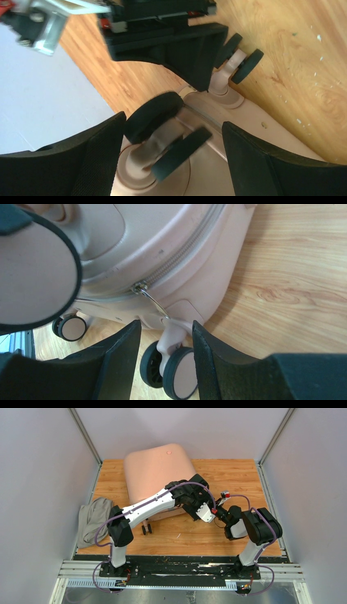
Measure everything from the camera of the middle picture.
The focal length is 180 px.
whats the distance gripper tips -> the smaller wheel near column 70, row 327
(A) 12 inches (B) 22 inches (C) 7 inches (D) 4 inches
A
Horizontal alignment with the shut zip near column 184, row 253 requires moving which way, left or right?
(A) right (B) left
A
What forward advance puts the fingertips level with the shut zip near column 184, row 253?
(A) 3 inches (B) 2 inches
B
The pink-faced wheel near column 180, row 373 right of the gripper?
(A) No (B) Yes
B
